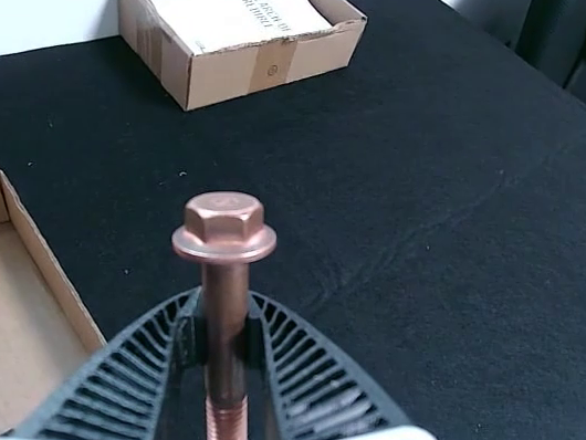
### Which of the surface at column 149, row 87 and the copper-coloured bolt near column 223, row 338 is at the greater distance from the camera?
The surface at column 149, row 87.

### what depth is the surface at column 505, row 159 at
Approximately 52.6 centimeters.

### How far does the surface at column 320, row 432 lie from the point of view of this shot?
Approximately 8.4 centimeters.

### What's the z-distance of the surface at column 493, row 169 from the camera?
Approximately 51.0 centimeters.

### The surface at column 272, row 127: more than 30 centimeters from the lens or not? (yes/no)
Yes.

